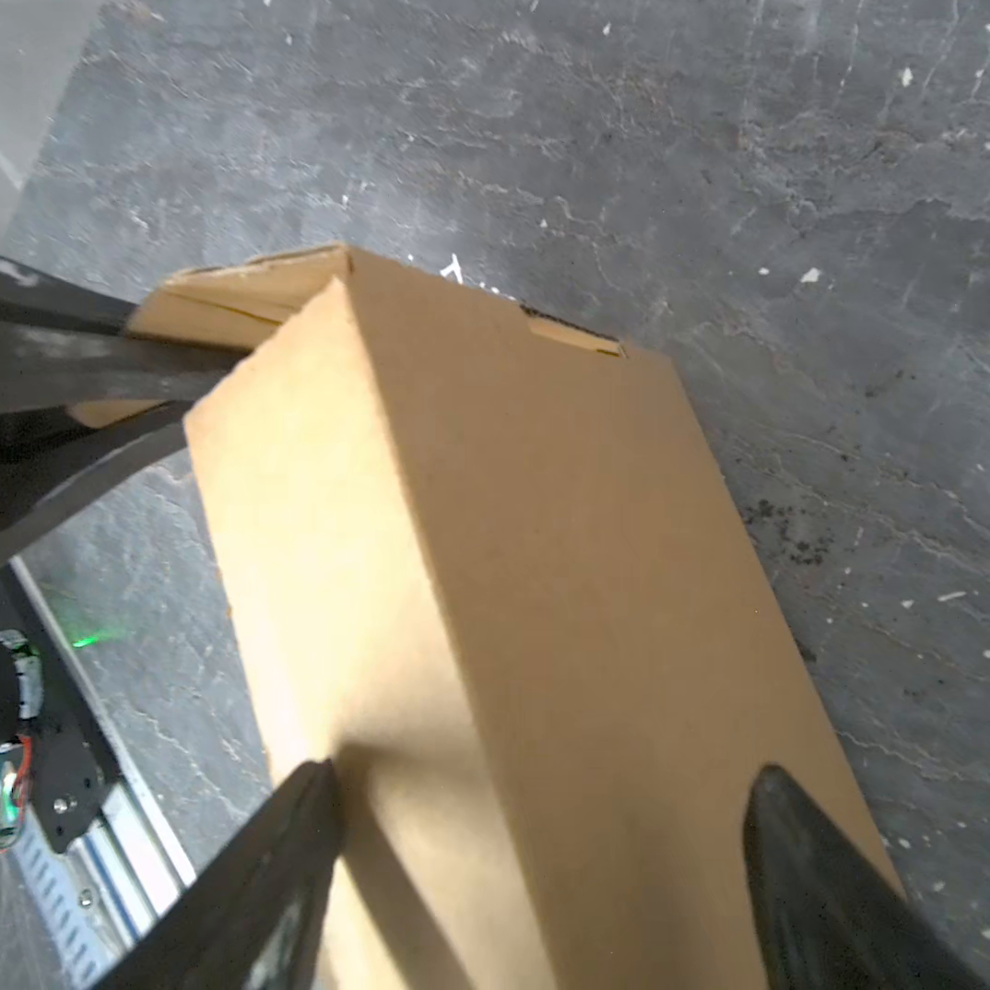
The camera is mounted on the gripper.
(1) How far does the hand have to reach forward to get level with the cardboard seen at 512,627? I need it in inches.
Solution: 0.4 in.
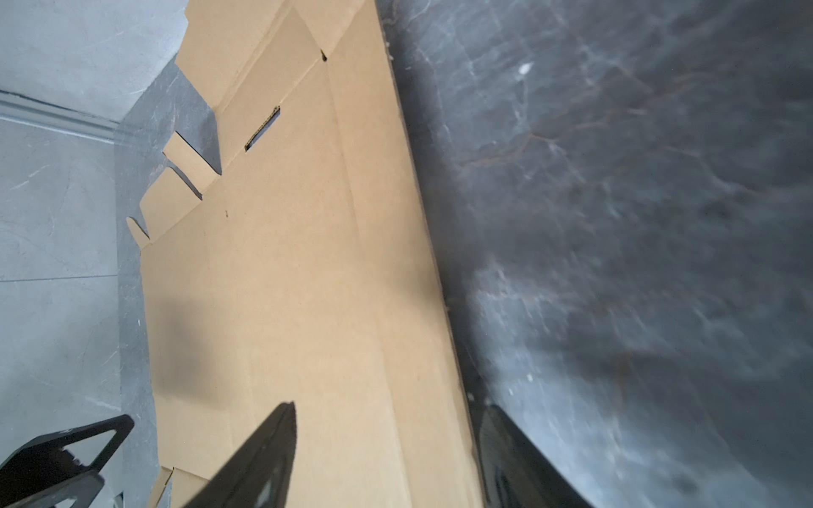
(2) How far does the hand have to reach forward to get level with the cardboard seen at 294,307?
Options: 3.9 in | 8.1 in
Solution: 3.9 in
